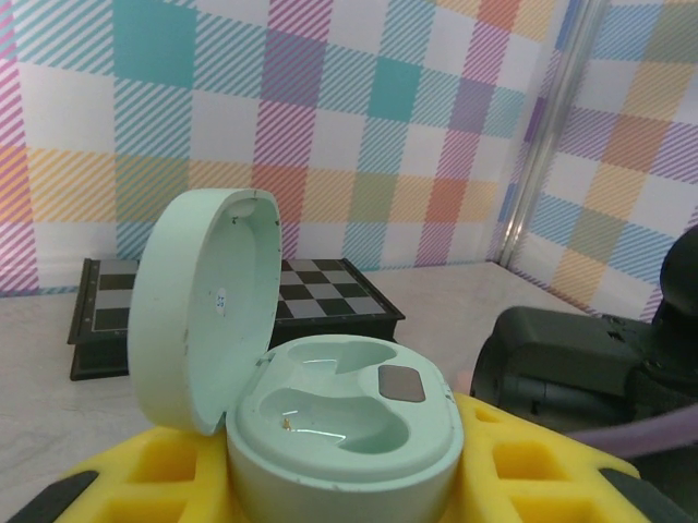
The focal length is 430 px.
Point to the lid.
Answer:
[202, 311]

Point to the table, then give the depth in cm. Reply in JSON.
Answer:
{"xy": [458, 289], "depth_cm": 75.6}

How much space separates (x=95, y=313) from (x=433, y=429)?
44.0 centimetres

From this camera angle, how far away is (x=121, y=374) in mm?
405

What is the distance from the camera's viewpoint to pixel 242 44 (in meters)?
0.540

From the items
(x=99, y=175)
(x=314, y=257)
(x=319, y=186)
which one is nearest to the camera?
(x=99, y=175)

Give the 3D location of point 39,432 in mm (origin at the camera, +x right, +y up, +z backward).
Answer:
(-238, -133, -332)

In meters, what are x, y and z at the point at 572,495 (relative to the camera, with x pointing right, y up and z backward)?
(0.030, -0.030, -0.055)

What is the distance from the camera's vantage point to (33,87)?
1.491 ft

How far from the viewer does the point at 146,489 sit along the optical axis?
5.6 cm

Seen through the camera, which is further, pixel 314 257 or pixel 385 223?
pixel 385 223

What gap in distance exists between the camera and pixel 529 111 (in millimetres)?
850

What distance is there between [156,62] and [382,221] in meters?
0.427

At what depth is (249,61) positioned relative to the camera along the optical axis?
21.71 inches

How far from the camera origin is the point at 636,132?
750 mm

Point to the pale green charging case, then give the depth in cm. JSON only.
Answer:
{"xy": [349, 420], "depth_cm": 7.0}

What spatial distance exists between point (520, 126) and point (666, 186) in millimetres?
277

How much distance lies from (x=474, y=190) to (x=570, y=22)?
1.158 ft

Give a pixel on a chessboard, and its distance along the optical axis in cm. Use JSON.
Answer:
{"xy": [327, 292], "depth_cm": 55.4}

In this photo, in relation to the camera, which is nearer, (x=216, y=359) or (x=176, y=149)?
(x=216, y=359)

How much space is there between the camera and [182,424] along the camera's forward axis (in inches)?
2.37
